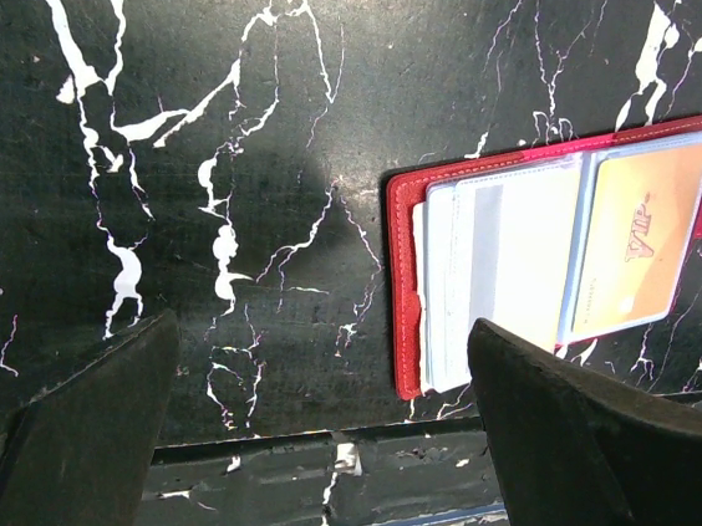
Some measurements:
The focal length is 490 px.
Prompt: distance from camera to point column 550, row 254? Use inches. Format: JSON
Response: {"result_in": 8.2}

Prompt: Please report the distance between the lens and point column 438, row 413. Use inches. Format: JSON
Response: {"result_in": 9.6}

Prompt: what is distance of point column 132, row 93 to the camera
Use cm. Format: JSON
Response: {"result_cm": 14.0}

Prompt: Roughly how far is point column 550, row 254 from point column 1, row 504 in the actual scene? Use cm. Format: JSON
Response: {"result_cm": 19.9}

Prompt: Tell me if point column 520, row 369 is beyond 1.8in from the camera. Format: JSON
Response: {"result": true}

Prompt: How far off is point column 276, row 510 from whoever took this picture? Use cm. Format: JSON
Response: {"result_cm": 23.7}

